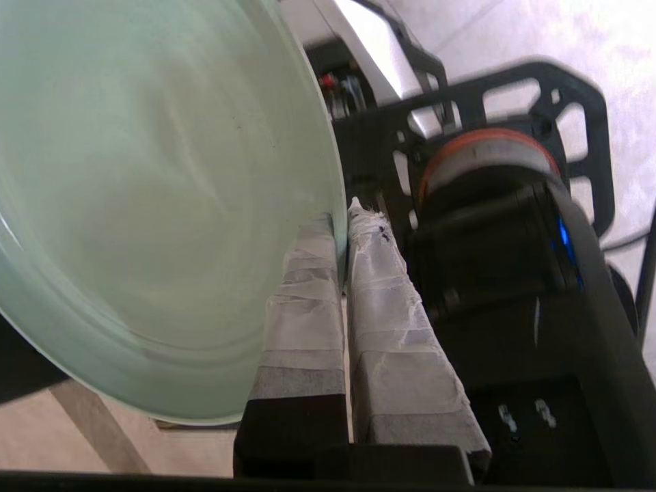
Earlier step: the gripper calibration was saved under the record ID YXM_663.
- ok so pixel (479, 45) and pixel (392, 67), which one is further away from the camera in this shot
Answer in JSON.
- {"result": "pixel (479, 45)"}
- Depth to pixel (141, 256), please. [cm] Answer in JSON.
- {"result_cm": 21.0}
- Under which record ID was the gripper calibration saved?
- The gripper calibration was saved under the record ID YXM_663.
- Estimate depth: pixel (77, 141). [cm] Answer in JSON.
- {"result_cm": 19.2}
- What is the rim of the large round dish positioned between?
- The rim is between the two tape-wrapped fingers of the gripper.
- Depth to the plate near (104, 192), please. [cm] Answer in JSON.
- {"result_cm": 20.2}
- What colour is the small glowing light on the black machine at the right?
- The small glowing light is blue.
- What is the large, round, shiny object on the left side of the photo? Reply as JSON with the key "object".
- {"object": "plate"}
